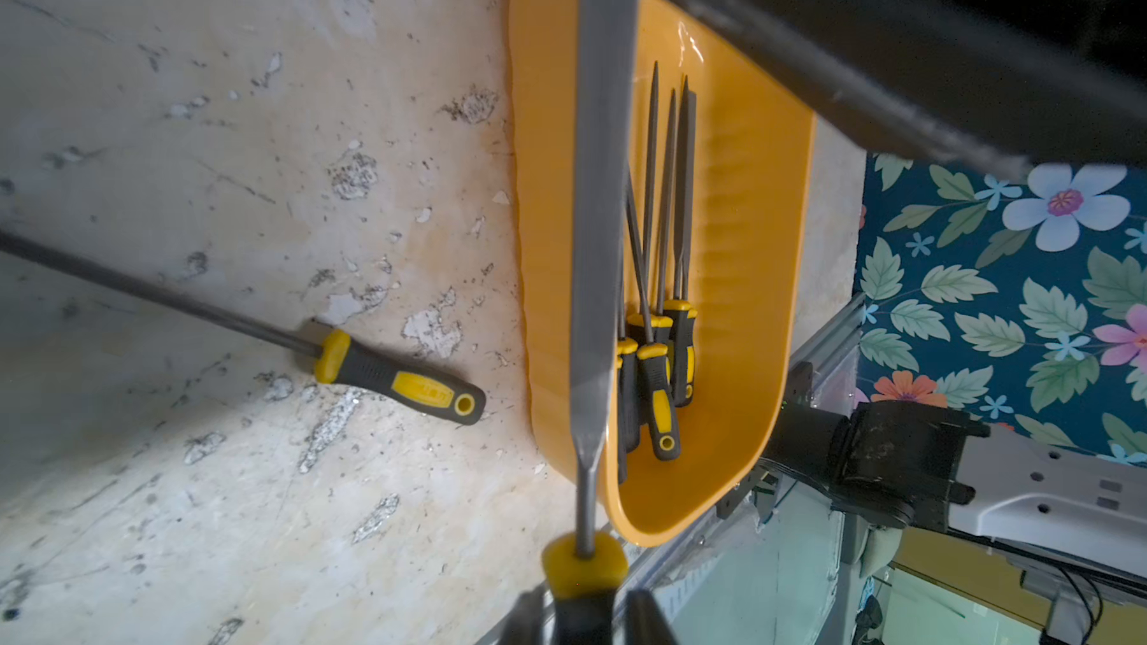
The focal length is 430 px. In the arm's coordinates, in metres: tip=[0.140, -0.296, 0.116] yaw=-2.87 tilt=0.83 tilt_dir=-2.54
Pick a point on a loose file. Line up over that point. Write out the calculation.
Loose file: pixel (397, 382)
Going straight down, the gripper lands at: (395, 461)
Gap right in the picture ≈ -0.001 m
Gap up in the picture ≈ 0.034 m
Picture right, in the arm's axes = (cos(yaw), sin(yaw)) = (cos(-2.87), sin(-2.87)) = (-0.963, -0.268)
Picture up, in the arm's axes = (-sin(yaw), cos(yaw)) = (0.268, -0.963)
Move = gap right × picture right + gap up × picture up = -0.001 × (-0.963, -0.268) + 0.034 × (0.268, -0.963) = (0.010, -0.032) m
New position = tip + move = (0.140, -0.296) + (0.010, -0.032) = (0.150, -0.328) m
Distance to move = √(0.010² + (-0.032)²) = 0.034 m
Already lined up (within 0.02 m)? 0.034 ≥ 0.02, so no
